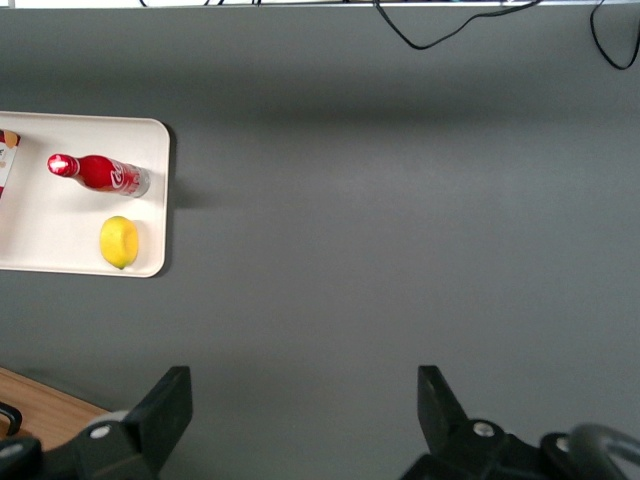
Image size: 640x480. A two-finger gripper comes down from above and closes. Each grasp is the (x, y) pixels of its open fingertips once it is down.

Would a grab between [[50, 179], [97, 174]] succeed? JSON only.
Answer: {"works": true}

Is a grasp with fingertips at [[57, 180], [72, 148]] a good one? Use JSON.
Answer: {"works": true}

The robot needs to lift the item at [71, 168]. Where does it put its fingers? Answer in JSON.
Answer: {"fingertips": [[75, 150], [76, 186]]}

